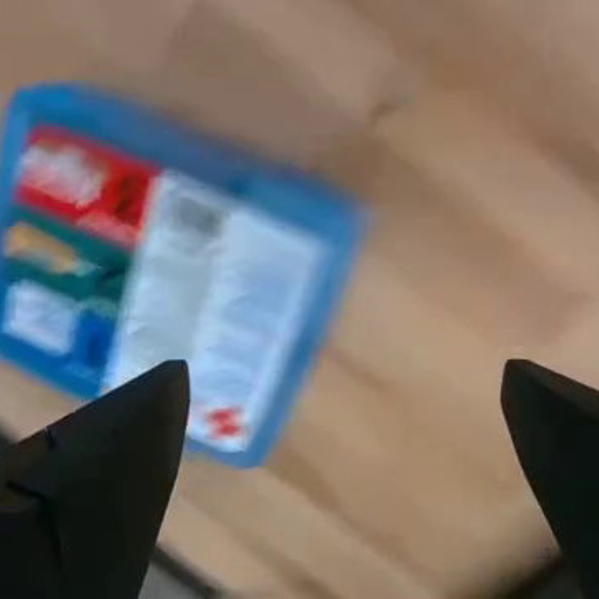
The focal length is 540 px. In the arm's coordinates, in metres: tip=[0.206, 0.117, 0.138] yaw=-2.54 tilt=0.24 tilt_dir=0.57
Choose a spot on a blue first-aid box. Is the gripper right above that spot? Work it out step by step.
Blue first-aid box: pixel (172, 247)
Where the gripper would land: (410, 232)
Error right in the image ≈ -0.093 m
Error up in the image ≈ -0.001 m
Image right, in the arm's axes = (cos(yaw), sin(yaw)) = (cos(-2.54), sin(-2.54)) = (-0.824, -0.566)
Image up, in the arm's axes = (-sin(yaw), cos(yaw)) = (0.566, -0.824)
Move = error right · image right + error up · image up = -0.093 · (-0.824, -0.566) + (-0.001) · (0.566, -0.824) = (0.076, 0.053) m
Goal = tip + move = (0.206, 0.117) + (0.076, 0.053) = (0.282, 0.170) m
Distance to move = √(0.076² + 0.053²) = 0.093 m
Lined up (within 0.02 m)? 0.093 ≥ 0.02, so no
